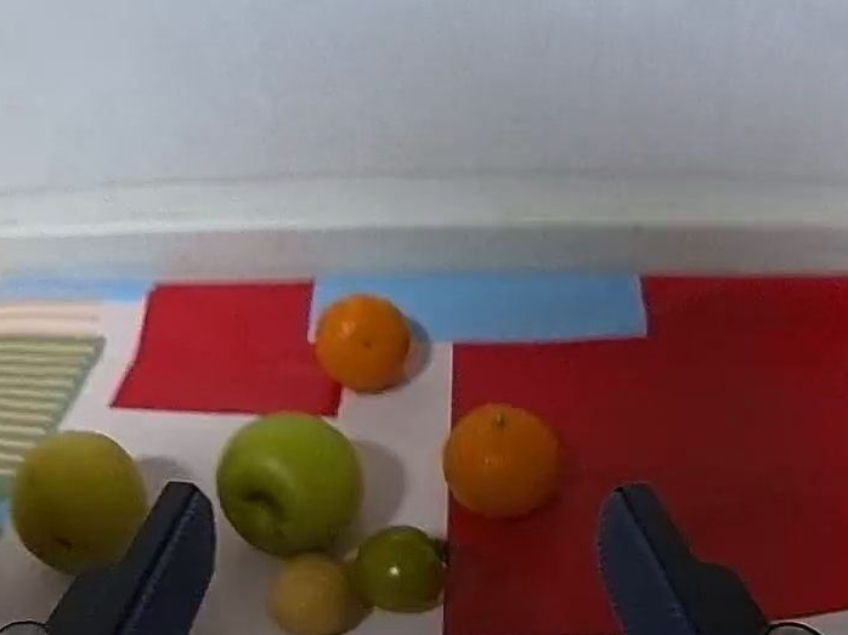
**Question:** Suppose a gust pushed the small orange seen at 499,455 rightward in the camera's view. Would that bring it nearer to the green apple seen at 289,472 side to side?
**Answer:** No.

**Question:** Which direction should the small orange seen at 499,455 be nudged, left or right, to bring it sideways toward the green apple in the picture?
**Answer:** Left.

